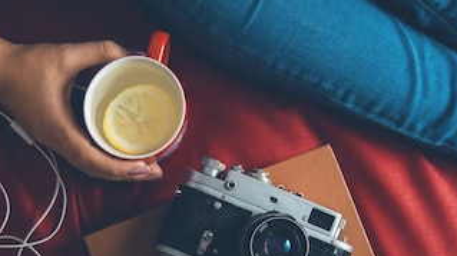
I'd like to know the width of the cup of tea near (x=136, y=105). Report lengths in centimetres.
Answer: The cup of tea near (x=136, y=105) is approximately 7.7 centimetres in width.
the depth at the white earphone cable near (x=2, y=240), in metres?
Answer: Along the camera's viewing axis, the white earphone cable near (x=2, y=240) is 0.718 metres out.
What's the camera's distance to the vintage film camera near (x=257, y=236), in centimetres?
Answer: The camera is separated from the vintage film camera near (x=257, y=236) by 65.8 centimetres.
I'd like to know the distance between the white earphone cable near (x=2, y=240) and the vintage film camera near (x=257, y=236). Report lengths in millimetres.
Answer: The 3D distance between the white earphone cable near (x=2, y=240) and the vintage film camera near (x=257, y=236) comes to 209 millimetres.
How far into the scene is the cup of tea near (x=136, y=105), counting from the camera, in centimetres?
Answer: In camera coordinates, the cup of tea near (x=136, y=105) has a depth of 66.7 centimetres.
